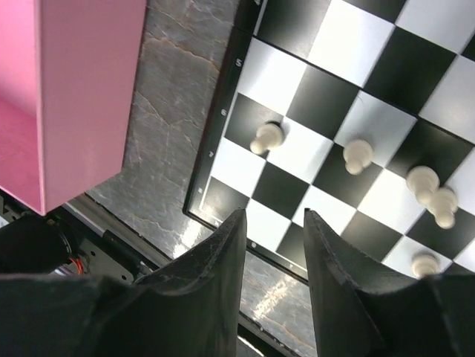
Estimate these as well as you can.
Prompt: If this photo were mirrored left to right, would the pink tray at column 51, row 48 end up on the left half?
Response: No.

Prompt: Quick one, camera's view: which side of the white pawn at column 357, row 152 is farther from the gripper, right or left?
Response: Right.

